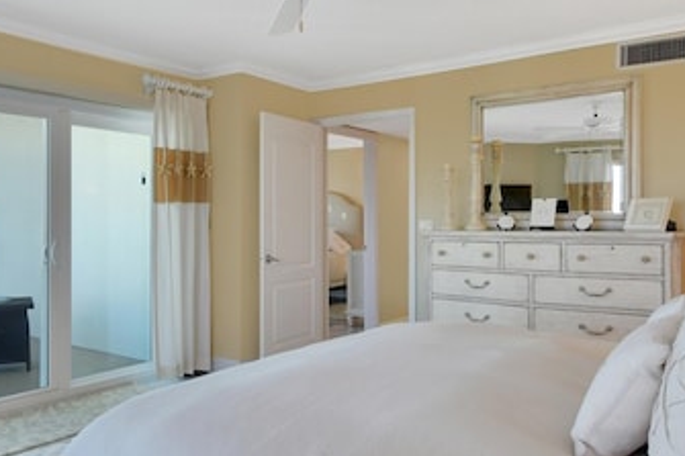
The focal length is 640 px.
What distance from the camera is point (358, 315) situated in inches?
322

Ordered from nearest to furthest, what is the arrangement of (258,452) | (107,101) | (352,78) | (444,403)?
(258,452), (444,403), (107,101), (352,78)

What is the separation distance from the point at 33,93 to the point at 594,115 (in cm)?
377

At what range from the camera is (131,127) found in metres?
4.99

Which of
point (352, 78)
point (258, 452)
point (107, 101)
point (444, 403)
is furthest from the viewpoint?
point (352, 78)

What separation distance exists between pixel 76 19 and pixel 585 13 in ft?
10.0

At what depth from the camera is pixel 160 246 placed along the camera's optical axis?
189 inches

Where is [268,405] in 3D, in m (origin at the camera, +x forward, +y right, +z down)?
(1.34, -0.16, 0.38)

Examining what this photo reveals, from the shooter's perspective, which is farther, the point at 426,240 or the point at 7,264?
the point at 426,240

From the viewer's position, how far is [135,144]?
16.7ft

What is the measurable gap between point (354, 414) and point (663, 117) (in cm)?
386

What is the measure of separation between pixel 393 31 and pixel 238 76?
135cm

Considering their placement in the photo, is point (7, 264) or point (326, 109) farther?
point (326, 109)

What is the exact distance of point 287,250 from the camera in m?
5.36

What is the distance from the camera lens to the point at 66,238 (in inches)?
172

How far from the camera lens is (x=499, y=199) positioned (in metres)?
4.92

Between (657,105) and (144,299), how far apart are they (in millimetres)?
3856

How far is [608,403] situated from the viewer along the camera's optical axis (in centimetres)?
120

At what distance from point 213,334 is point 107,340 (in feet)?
2.80

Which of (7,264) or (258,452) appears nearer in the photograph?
(258,452)

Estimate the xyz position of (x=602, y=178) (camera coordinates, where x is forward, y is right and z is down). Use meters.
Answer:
(4.62, 1.71, -0.30)

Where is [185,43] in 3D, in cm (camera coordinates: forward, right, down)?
(453, -110, -125)

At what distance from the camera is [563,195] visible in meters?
4.71
